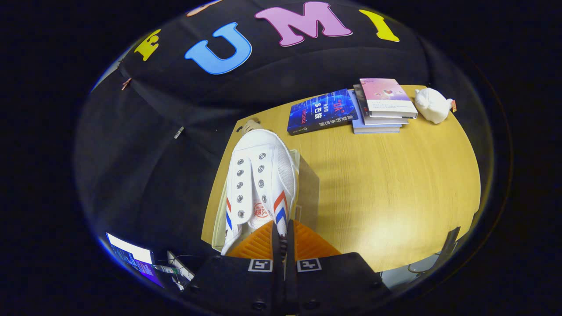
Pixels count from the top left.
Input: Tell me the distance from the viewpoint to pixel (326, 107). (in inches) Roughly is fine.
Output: 19
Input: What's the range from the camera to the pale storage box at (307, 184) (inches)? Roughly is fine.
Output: 12
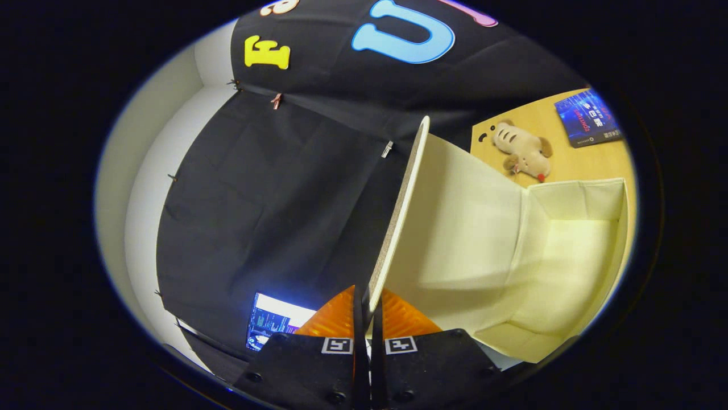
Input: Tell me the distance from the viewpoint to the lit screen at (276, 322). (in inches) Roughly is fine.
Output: 26
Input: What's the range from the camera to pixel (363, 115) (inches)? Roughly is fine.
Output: 34
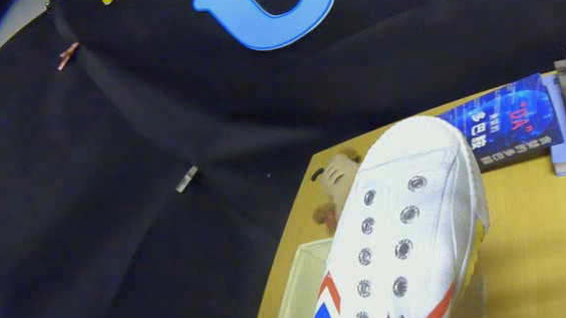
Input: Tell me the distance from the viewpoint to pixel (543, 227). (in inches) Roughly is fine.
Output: 13
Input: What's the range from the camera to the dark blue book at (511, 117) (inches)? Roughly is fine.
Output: 17
